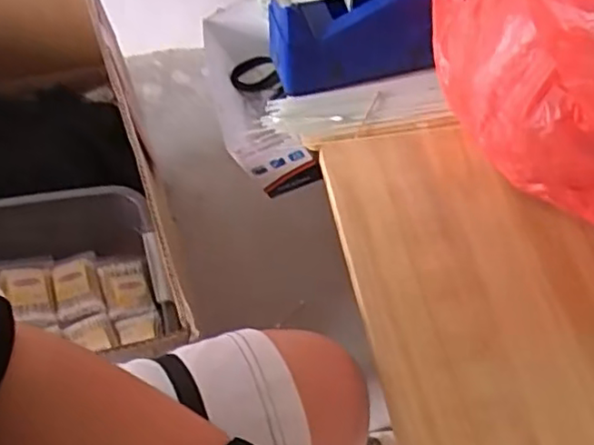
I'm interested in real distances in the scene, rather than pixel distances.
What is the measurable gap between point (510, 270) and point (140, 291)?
19.10 inches

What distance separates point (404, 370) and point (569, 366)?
0.141 m

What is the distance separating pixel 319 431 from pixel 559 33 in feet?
1.131

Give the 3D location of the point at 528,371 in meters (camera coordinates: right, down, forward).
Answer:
(0.195, 0.125, 0.499)

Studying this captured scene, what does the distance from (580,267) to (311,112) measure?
0.321 meters

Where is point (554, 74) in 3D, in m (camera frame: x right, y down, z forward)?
(0.215, -0.122, 0.520)

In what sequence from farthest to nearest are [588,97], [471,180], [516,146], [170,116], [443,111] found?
[170,116] > [443,111] > [471,180] > [516,146] > [588,97]

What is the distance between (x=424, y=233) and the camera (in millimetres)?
606

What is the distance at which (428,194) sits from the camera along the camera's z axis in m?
0.632

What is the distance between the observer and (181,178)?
1.371 metres

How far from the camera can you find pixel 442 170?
2.127 ft

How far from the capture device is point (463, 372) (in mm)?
511

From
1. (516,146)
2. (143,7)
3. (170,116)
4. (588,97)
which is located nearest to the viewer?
(588,97)

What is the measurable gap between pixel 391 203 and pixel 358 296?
106 millimetres

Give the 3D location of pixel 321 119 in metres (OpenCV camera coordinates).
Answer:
(0.030, -0.105, 0.688)

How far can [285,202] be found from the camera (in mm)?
1314

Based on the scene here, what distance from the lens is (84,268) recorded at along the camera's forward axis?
846 millimetres

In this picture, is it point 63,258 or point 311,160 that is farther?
point 63,258

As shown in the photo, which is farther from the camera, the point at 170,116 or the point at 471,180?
the point at 170,116

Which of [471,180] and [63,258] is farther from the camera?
[63,258]

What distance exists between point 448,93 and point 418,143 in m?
0.059

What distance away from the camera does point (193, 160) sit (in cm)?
137.2

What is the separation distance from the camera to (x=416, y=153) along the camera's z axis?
66.7 cm
